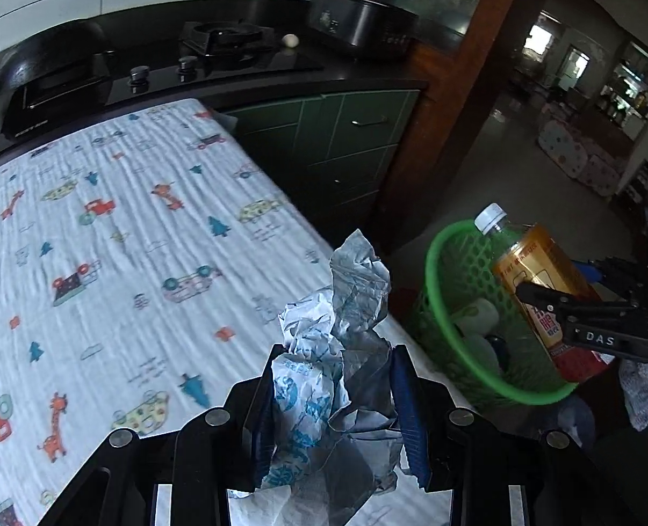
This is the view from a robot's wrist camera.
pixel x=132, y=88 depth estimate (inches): 19.7
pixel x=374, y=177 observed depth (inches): 44.0
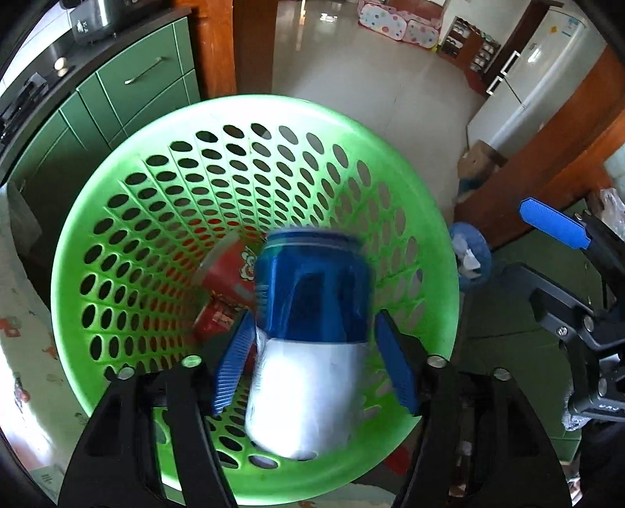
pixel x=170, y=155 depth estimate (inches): 6.4
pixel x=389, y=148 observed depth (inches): 6.1
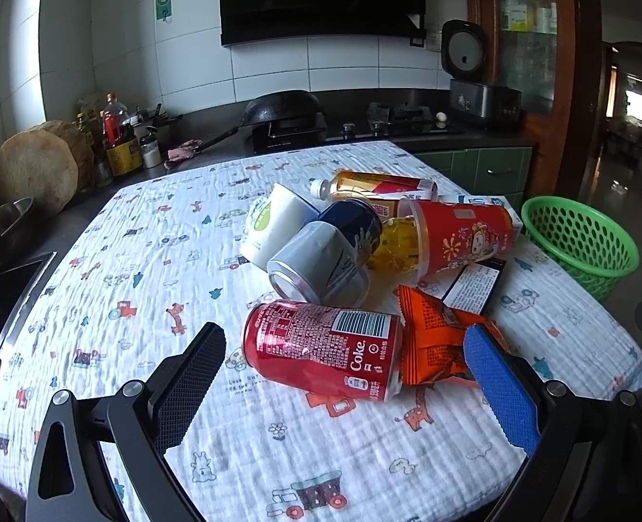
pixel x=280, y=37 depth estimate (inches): 36.8
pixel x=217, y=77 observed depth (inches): 39.8
